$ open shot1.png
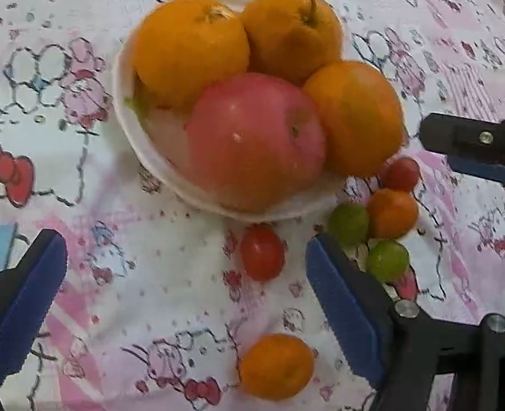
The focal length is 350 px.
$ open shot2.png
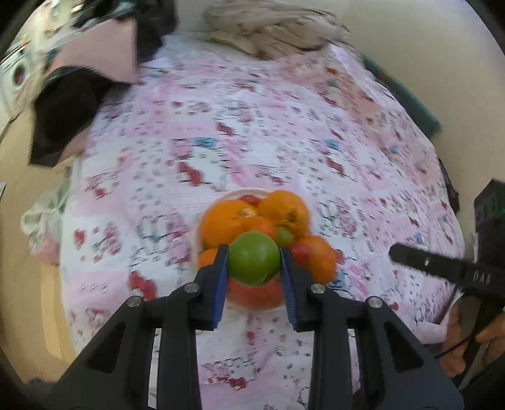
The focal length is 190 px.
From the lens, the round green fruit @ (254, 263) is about 10.5 centimeters away.
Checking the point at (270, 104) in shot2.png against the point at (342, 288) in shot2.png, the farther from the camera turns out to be the point at (270, 104) in shot2.png.
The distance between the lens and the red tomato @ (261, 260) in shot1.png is 22.5 centimeters.
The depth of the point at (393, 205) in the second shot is 43.6 centimeters.
